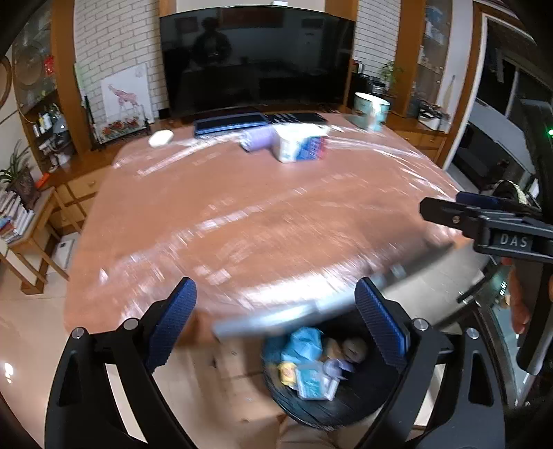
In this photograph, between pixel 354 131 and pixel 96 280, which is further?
pixel 354 131

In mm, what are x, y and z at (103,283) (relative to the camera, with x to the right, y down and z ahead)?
(-193, 65, 175)

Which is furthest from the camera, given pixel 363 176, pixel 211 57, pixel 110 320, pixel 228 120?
pixel 211 57

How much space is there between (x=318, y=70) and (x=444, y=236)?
1389 mm

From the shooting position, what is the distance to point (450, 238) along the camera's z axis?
0.771 ft

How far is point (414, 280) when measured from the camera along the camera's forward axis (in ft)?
0.649

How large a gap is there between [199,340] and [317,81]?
1.545 metres

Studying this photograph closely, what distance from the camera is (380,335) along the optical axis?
7.7 centimetres

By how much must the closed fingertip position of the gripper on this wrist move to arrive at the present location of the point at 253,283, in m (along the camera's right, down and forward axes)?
(-0.020, 0.019, 0.064)

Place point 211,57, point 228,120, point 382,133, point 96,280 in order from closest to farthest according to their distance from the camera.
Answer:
1. point 96,280
2. point 228,120
3. point 382,133
4. point 211,57

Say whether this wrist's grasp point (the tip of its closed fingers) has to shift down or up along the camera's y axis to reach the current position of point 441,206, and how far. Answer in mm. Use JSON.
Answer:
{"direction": "up", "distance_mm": 48}

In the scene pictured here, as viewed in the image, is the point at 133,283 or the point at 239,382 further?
the point at 239,382

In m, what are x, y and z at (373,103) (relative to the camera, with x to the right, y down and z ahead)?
(0.230, -0.286, 0.397)

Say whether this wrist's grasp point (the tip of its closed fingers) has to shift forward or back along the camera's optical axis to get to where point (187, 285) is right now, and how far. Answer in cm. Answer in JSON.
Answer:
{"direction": "back", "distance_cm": 2.8}

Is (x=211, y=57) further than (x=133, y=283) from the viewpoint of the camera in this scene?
Yes

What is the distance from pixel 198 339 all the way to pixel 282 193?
0.202 meters

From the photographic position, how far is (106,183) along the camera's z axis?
29.5 centimetres

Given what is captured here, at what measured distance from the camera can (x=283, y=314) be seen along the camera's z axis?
0.156 metres

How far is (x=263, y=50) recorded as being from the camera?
0.960 m

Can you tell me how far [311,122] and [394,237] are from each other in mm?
332

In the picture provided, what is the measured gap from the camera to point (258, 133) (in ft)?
1.072

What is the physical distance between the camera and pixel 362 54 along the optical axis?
1357 mm

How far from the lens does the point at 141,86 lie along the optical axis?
3.582 feet

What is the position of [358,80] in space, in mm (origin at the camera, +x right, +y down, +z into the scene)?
(656, -1142, 1282)

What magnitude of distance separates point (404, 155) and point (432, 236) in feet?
0.774

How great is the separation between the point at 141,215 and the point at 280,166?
0.219 meters

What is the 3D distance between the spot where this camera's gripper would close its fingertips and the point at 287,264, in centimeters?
8.0
